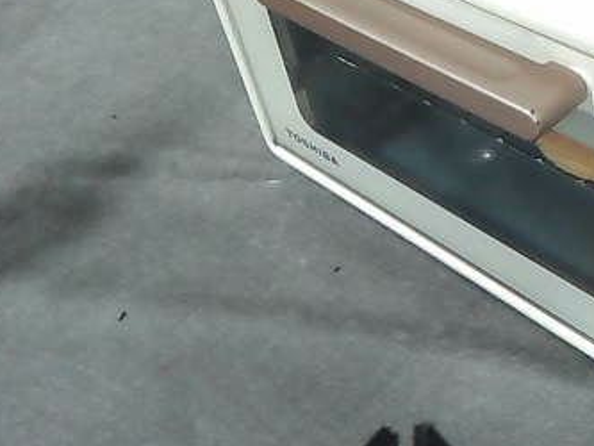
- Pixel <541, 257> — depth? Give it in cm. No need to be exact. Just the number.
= 35
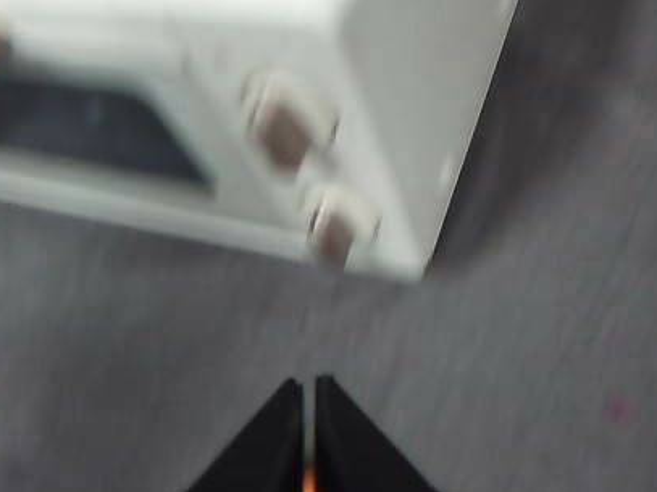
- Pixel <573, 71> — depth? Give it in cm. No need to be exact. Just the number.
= 43
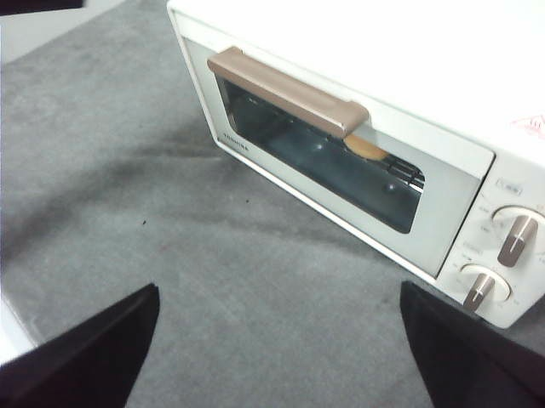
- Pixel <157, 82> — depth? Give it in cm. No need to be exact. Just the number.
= 63
